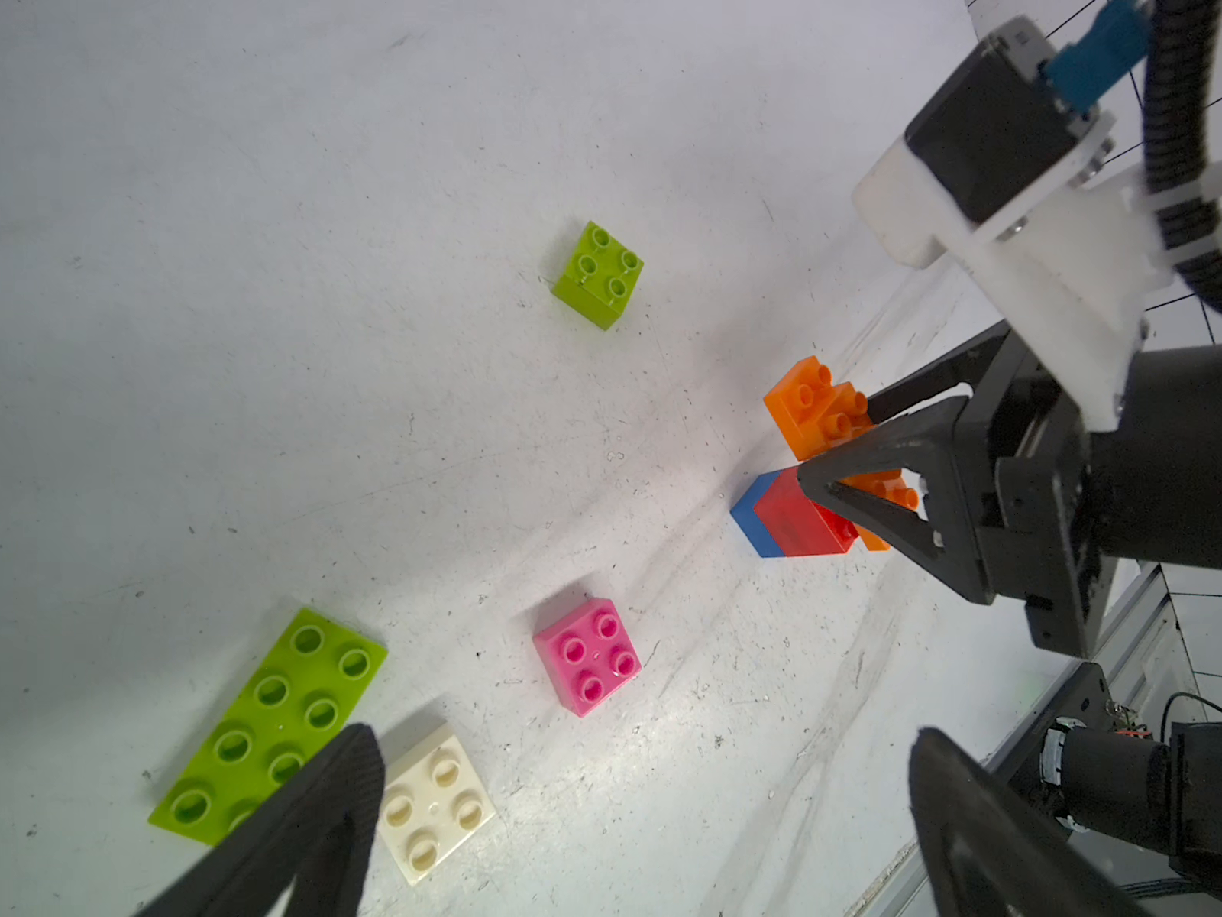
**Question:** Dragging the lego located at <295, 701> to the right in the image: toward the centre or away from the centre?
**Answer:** toward the centre

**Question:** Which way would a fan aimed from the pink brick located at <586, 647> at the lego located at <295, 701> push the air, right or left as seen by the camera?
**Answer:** left

